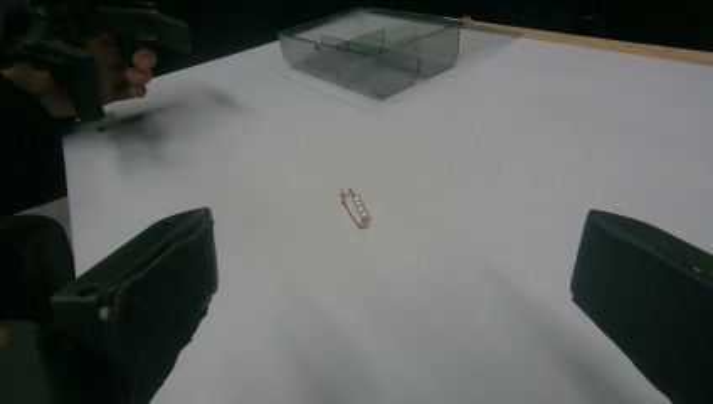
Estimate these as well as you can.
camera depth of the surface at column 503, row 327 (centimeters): 15.9
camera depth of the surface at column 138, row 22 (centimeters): 32.1
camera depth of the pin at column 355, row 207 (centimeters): 23.5
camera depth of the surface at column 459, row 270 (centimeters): 18.6
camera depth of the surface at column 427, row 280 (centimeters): 18.4
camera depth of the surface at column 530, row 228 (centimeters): 20.3
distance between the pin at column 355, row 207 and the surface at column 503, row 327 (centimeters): 11.2
